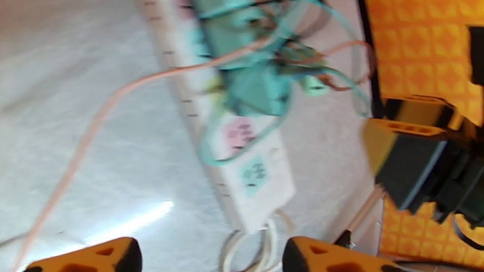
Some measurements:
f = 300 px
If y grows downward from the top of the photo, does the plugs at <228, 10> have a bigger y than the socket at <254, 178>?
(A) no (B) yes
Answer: A
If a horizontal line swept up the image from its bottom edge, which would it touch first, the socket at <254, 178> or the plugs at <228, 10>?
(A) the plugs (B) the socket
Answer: B
